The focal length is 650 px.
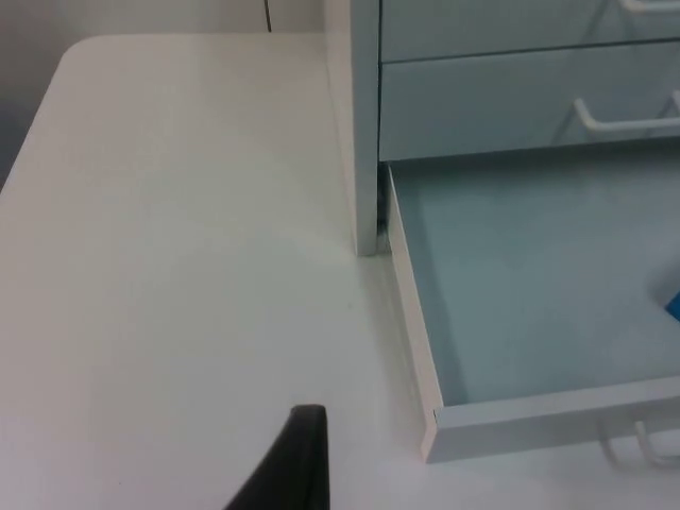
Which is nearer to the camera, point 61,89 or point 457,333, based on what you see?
point 457,333

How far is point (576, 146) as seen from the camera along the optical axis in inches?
21.65

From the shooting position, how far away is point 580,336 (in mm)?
453

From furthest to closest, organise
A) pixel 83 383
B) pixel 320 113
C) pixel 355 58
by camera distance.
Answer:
pixel 320 113 > pixel 83 383 > pixel 355 58

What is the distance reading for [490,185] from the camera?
0.531 m

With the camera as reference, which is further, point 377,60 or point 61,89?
point 61,89

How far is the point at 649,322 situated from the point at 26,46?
0.640 meters

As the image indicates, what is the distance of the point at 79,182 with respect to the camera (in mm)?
552

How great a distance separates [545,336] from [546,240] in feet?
0.280

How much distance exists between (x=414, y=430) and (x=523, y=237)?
180 millimetres

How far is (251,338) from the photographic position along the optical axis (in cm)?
45.7

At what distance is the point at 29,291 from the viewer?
48.5cm

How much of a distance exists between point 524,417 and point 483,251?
17.1 centimetres

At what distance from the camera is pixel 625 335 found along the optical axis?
453mm

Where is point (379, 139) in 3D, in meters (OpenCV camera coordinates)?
(0.022, -0.080, 0.411)

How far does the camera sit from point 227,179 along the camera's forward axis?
55.3 centimetres

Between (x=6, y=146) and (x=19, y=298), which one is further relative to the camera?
(x=6, y=146)

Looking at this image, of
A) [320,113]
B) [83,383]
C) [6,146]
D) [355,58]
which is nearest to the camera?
[355,58]

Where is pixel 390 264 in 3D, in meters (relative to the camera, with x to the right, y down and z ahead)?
(0.035, -0.002, 0.496)

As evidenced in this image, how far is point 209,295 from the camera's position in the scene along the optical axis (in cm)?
48.0

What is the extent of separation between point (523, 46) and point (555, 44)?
0.018 meters

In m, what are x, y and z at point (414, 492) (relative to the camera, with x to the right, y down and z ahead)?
(0.042, 0.135, 0.391)

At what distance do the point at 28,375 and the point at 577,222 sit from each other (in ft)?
1.357
